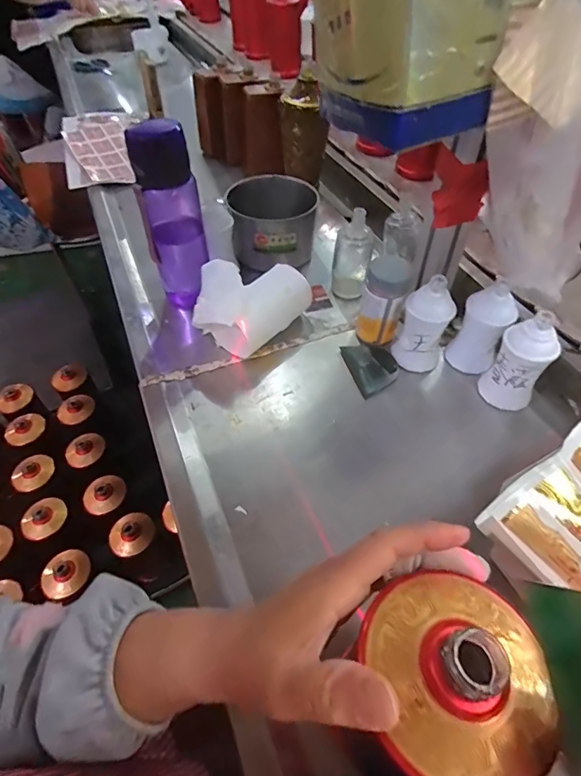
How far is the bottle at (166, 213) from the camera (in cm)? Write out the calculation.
Opposite edges: (148, 119), (192, 308)
Physical span ≈ 24.8 cm
Span in the image = √((192 - 148)² + (308 - 119)²) = 194 px
Focal length ≈ 430 px
Distance = focal length · physical span / span in the image = 430 · 24.8 / 194 = 55.0 cm
